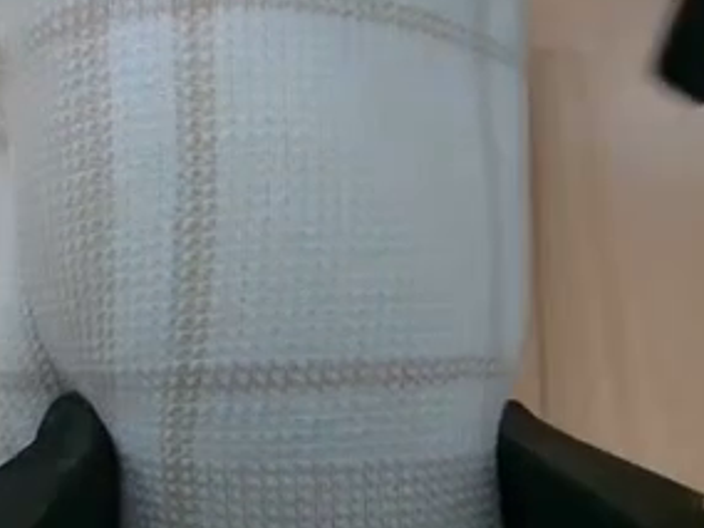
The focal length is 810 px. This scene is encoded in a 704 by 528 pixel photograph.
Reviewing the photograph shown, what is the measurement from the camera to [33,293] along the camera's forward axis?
0.320 feet

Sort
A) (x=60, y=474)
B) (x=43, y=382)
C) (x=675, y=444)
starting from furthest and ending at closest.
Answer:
1. (x=675, y=444)
2. (x=43, y=382)
3. (x=60, y=474)

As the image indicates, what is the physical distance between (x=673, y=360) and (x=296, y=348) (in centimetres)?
9.0

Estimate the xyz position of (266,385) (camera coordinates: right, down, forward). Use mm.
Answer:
(-10, 13, 87)

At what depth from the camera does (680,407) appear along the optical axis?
15.1 cm

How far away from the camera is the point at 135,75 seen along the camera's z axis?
0.089 m

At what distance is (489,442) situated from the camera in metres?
0.099

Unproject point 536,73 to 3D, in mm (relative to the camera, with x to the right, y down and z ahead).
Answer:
(31, -33, 149)

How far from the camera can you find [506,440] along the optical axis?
98 mm

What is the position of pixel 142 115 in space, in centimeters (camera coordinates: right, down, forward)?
(-2.4, -1.7, 8.9)

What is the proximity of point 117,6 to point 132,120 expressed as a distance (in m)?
0.013

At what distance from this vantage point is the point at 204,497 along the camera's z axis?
0.086m

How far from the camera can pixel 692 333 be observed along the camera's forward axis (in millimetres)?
154

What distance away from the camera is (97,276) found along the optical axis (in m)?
0.089

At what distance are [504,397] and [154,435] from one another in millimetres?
43

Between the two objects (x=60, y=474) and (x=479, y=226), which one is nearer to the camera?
(x=60, y=474)

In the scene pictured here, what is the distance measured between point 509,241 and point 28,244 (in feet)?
0.202

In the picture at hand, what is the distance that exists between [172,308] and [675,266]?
102 mm

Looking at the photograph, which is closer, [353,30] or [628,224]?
[353,30]

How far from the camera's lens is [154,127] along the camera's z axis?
8.9 centimetres

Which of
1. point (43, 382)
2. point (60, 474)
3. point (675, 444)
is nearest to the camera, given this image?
point (60, 474)
